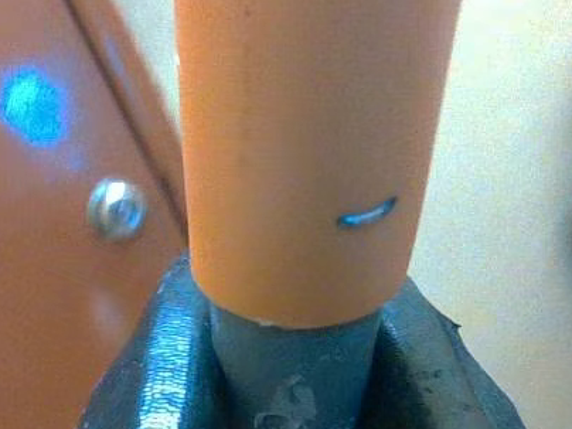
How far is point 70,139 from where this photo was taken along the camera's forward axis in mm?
561

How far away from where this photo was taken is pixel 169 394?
0.06 meters

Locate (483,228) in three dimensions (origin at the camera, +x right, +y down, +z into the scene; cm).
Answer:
(25.6, 2.0, 78.1)

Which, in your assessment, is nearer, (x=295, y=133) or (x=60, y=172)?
(x=295, y=133)

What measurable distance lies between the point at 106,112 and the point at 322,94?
55.8 centimetres

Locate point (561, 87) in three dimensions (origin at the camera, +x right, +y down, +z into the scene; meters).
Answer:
(0.374, -0.172, 0.839)

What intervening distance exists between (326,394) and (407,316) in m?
0.01

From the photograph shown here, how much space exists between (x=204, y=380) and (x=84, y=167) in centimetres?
54.2

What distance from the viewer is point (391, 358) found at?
6.9 cm

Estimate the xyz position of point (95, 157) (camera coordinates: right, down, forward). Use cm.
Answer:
(-19.1, -5.6, 57.0)

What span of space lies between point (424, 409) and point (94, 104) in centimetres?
56.3

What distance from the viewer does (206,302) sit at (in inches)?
2.82

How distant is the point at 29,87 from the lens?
1.796ft

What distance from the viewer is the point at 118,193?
57.7 cm

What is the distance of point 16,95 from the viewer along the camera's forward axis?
1.783ft

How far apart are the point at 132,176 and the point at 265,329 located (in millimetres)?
548

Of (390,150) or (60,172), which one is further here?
(60,172)

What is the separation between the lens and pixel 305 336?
0.06m

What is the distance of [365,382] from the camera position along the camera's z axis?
0.231ft

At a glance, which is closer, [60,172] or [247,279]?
[247,279]

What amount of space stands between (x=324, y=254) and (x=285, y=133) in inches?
0.48
